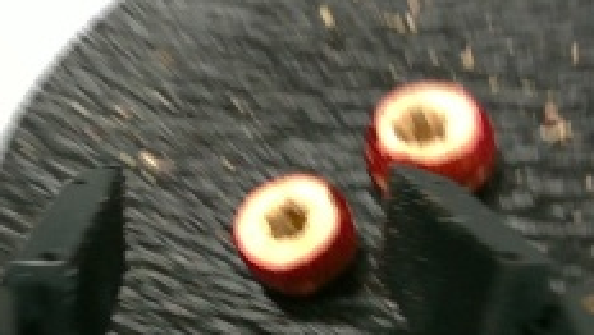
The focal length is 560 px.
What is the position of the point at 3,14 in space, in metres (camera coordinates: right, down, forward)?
(-0.162, -0.086, 0.289)

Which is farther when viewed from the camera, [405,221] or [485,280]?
[405,221]

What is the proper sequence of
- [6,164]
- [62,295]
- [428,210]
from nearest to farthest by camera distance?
[62,295], [428,210], [6,164]

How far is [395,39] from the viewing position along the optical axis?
0.185 m

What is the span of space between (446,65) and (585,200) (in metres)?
0.057

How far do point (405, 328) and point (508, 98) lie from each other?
0.071 m

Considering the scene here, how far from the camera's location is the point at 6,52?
0.870 feet

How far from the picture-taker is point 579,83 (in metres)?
0.154

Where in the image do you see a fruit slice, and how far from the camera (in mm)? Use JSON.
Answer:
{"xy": [295, 231], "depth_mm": 140}

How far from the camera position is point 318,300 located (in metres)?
0.139

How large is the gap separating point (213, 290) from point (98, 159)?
0.223ft

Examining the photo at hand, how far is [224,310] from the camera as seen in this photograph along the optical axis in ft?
0.466

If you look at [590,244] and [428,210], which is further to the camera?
[590,244]

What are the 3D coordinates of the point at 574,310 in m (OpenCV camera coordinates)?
(0.032, 0.017, 0.070)

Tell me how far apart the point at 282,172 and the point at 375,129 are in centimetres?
3.4

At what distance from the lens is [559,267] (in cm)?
12.8

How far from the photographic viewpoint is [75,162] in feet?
0.598

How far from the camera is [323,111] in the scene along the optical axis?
0.176 metres
